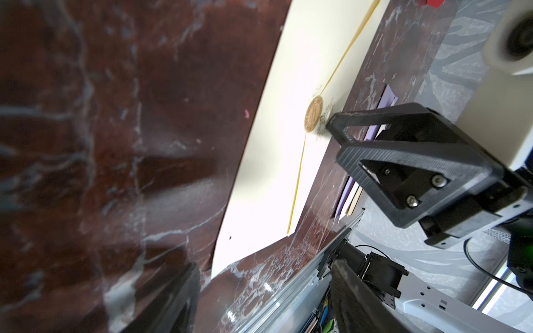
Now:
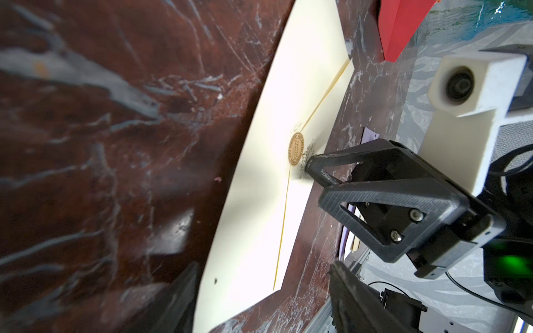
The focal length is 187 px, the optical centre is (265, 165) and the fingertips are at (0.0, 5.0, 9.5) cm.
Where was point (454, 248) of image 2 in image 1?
[473, 218]
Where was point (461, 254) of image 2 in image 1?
[480, 226]
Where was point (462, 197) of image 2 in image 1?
[496, 166]
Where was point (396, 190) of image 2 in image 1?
[422, 151]
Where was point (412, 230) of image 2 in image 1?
[431, 196]
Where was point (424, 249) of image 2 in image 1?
[441, 217]
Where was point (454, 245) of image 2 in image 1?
[475, 214]
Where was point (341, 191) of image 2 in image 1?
[362, 147]
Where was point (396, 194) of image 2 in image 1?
[420, 156]
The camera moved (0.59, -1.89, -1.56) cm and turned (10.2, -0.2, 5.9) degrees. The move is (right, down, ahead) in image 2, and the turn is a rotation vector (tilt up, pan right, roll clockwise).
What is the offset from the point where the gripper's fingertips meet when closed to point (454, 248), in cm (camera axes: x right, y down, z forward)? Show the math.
In image 1: (473, 218)
Lens distortion: small
Without the rotation = (473, 218) rotated by (-10.2, 0.2, -5.9) degrees = (493, 233)
Shift in x = 493 - 454 = 39 px
Pixels from centre = 493 - 265 = 228 px
Depth = (focal length × move right - pixels from centre × move ahead) / shift = (187 × 0.59 - 228 × (-1.56)) / 39 = (110.33 - (-355.68)) / 39 = 466.01 / 39 = 11.9 cm
Right of the camera ≈ 12.1 cm
Down from the camera ≈ 5.0 cm
From the fingertips = (right, down, depth) - fingertips = (12.1, 5.0, 11.9) - (0.0, 5.0, 9.5) = (12.1, 0.0, 2.4) cm
If I closed now, would that point be between the fingertips? no
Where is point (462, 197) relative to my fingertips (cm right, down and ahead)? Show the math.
In image 1: (496, 166)
Lens distortion: small
Without the rotation = (496, 166) rotated by (-10.2, 0.2, -5.9) degrees = (500, 175)
Shift in x = 500 - 462 = 38 px
Pixels from centre = 500 - 265 = 235 px
Depth = (focal length × move right - pixels from centre × move ahead) / shift = (187 × 0.59 - 235 × (-1.56)) / 38 = (110.33 - (-366.6)) / 38 = 476.93 / 38 = 12.6 cm
Right of the camera ≈ 13.3 cm
Down from the camera ≈ 2.0 cm
From the fingertips = (right, down, depth) - fingertips = (13.3, 2.0, 12.6) - (0.0, 5.0, 9.5) = (13.3, -3.0, 3.1) cm
If I closed now, would that point be between the fingertips? no
